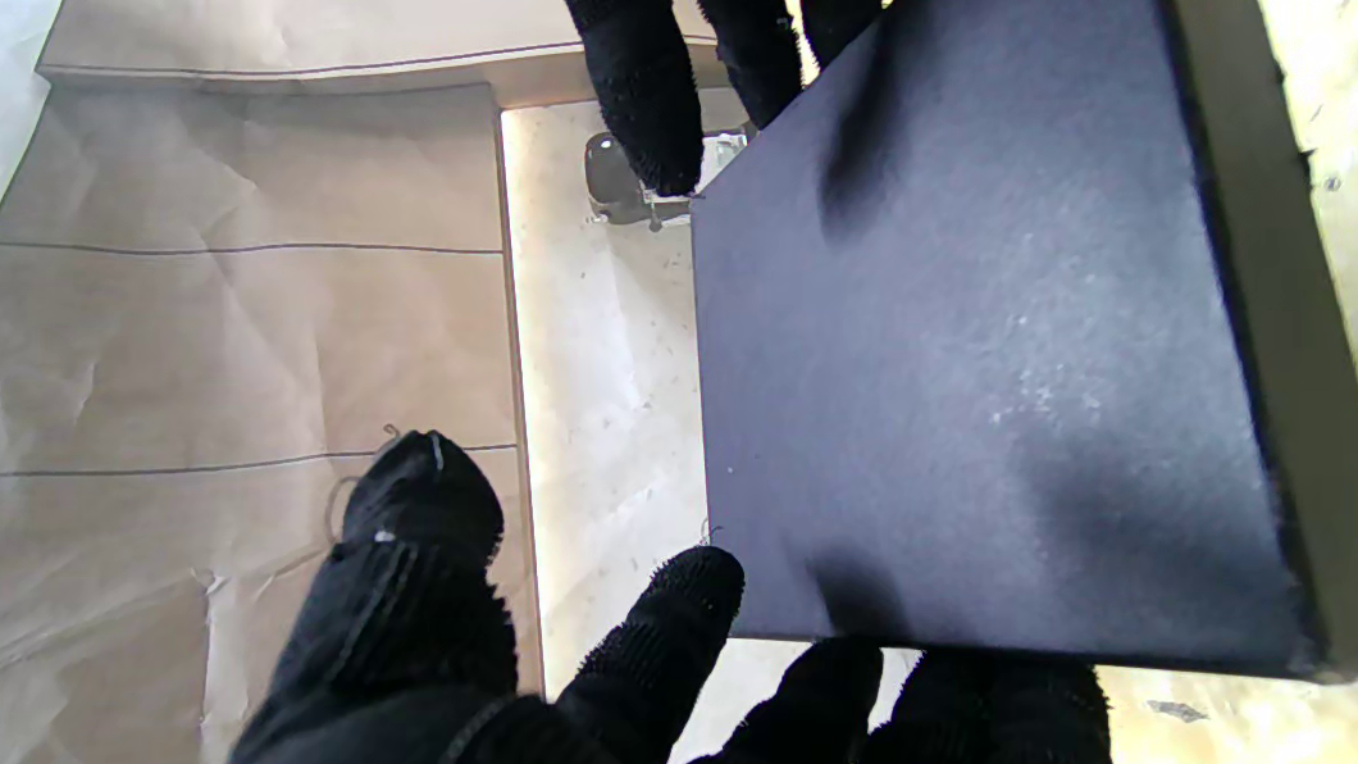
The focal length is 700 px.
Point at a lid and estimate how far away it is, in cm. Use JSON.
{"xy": [1007, 368], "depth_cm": 12.6}
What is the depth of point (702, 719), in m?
0.551
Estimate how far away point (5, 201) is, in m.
0.656
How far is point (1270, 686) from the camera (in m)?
0.270
